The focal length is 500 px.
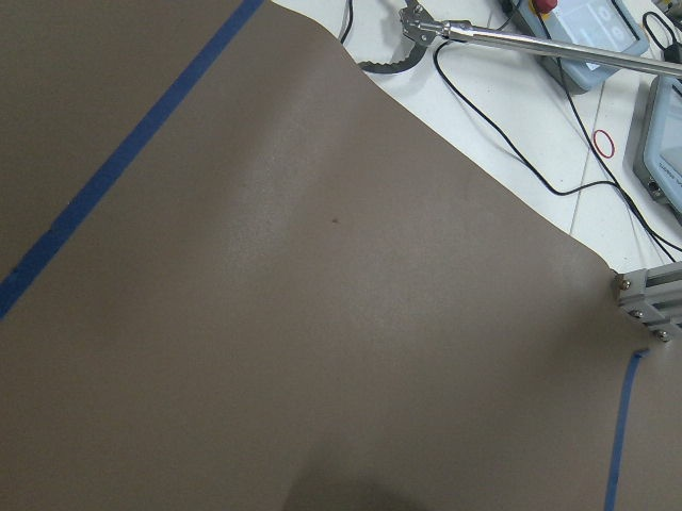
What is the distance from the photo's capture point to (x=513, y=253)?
379 millimetres

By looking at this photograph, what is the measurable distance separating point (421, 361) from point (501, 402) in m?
0.07

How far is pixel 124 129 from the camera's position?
0.27 m

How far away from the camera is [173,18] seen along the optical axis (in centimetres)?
30.1

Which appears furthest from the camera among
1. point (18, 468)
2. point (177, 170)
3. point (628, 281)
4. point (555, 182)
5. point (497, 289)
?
point (555, 182)

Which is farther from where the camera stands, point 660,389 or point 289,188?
point 660,389

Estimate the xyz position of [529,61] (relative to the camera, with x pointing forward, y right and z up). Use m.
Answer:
(0.642, 0.243, 0.256)

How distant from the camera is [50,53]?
0.26 metres

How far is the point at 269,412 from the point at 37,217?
0.495ft

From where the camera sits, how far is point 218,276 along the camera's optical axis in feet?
0.89

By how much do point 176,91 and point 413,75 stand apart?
1.056 feet

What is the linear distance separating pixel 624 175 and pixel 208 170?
0.61m

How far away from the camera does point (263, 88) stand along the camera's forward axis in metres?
0.32

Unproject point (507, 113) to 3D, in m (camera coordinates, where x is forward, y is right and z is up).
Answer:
(0.595, 0.199, 0.174)

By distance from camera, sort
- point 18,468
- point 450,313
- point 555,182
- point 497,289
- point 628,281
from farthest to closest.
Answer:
point 555,182 → point 628,281 → point 497,289 → point 450,313 → point 18,468

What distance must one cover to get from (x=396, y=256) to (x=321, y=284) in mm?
61

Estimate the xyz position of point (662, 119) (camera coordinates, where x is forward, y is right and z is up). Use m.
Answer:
(0.706, 0.459, 0.199)

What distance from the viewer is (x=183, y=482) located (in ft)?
0.78

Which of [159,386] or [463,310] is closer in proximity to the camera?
[159,386]

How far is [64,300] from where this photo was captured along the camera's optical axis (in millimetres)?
235

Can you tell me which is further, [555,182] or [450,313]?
[555,182]

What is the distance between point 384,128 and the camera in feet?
1.16

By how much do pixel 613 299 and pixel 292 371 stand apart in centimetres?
29.2
